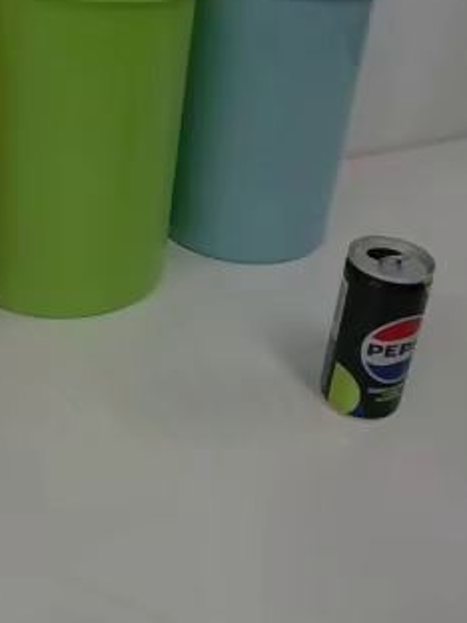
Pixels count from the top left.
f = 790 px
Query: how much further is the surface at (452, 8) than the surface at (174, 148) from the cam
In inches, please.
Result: Around 11.1 inches deeper.
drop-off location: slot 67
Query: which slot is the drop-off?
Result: slot 67
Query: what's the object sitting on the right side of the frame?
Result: a black Pepsi can
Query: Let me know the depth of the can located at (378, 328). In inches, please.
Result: The can located at (378, 328) sits about 16.9 inches away.
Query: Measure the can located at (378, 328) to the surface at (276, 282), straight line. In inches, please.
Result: Roughly 7.1 inches in a straight line.
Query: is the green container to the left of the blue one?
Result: Yes, the green container is left of the blue one.
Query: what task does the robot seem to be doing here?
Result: probably sorting a drink can into a bin
